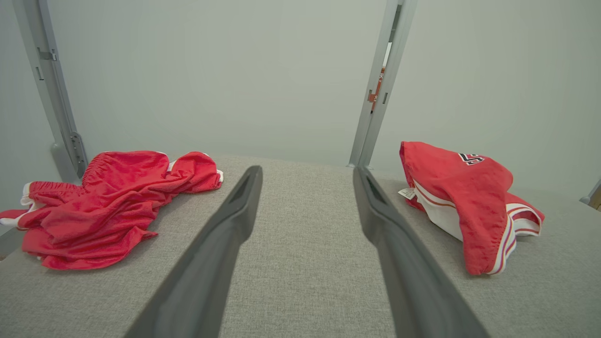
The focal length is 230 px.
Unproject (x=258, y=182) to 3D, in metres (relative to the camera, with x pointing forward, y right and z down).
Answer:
(0.098, -0.018, 0.008)

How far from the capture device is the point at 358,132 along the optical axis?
78.0 cm

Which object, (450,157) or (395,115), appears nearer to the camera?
(450,157)

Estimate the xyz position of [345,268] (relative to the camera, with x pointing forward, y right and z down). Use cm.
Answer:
(25.8, 5.1, 11.9)

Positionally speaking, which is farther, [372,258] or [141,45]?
[141,45]

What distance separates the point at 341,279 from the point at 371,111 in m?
0.615

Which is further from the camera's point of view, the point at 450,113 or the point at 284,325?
the point at 450,113

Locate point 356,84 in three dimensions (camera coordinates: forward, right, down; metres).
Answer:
(0.713, 0.174, -0.243)

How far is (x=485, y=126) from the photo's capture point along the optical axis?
764mm

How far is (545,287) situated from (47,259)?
0.557 metres

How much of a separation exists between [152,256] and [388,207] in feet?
0.872

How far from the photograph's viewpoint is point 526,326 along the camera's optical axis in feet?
0.724

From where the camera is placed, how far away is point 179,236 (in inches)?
10.72

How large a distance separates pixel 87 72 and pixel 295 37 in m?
0.668

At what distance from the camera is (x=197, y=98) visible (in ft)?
2.418

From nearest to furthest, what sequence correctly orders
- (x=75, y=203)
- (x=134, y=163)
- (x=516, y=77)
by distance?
(x=75, y=203) → (x=134, y=163) → (x=516, y=77)

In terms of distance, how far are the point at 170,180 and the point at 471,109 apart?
2.874 ft

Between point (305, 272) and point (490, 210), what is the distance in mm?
230

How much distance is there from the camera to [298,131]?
781 mm

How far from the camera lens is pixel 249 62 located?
69.0cm

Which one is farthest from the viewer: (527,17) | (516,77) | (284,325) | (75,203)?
(516,77)

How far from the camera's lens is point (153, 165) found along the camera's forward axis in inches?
13.59

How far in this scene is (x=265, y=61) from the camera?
0.688 meters
